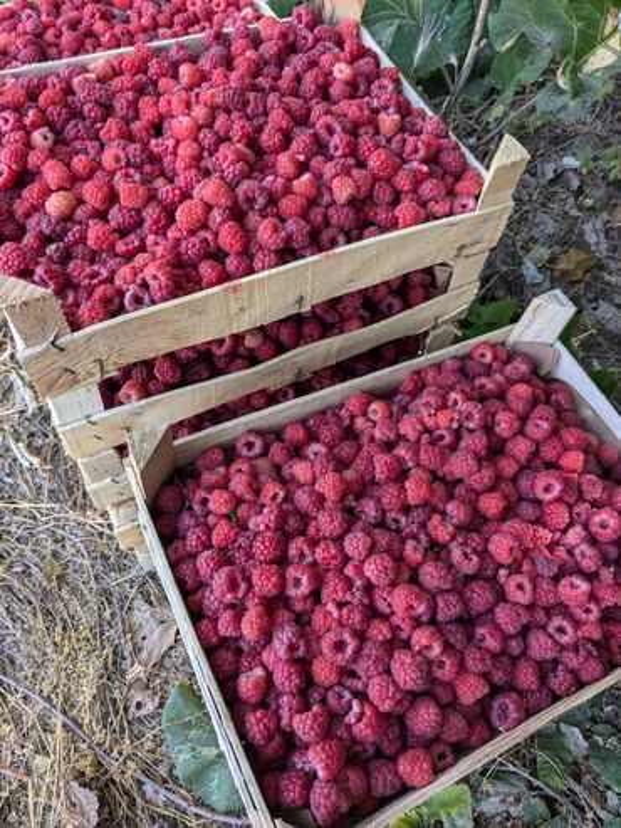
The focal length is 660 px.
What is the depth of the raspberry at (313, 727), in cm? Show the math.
Edge pixels: (294, 734), (329, 717)
Physical size ≈ 2.1 cm
Size in pixels = sqrt((329 - 294)^2 + (734 - 717)^2) = 39 px
Distance from the camera = focal length * physical size / size in pixels = 660 * 2.1 / 39 = 35.5 cm
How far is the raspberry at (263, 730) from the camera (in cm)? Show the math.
Edge pixels: (261, 708), (261, 747)
Physical size ≈ 2.1 cm
Size in pixels = 747 - 708 = 39 px
Distance from the camera = focal length * physical size / size in pixels = 660 * 2.1 / 39 = 35.5 cm
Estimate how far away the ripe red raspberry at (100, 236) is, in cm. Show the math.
Edge pixels: (101, 220), (101, 253)
Physical size ≈ 2.2 cm
Size in pixels = 253 - 220 = 33 px
Distance from the camera = focal length * physical size / size in pixels = 660 * 2.2 / 33 = 44.0 cm
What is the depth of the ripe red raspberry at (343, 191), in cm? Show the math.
Edge pixels: (343, 174), (343, 205)
Physical size ≈ 2.2 cm
Size in pixels = 205 - 174 = 31 px
Distance from the camera = focal length * physical size / size in pixels = 660 * 2.2 / 31 = 46.8 cm
